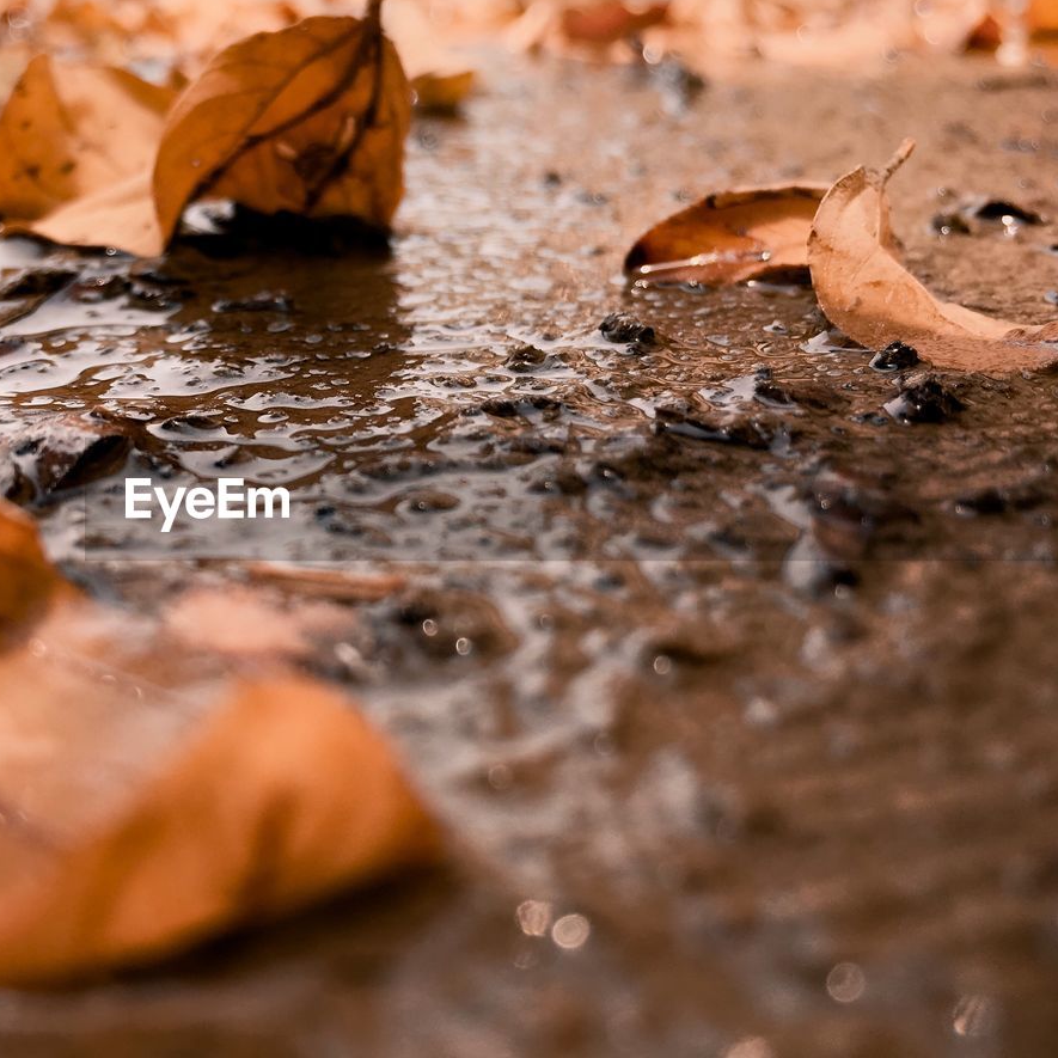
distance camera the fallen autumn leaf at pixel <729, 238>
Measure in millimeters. 368 millimeters
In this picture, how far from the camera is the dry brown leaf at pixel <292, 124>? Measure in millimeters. 369 millimeters
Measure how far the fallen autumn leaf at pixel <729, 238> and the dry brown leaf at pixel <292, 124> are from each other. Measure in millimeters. 86 millimeters
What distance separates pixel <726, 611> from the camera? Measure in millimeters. 249 millimeters
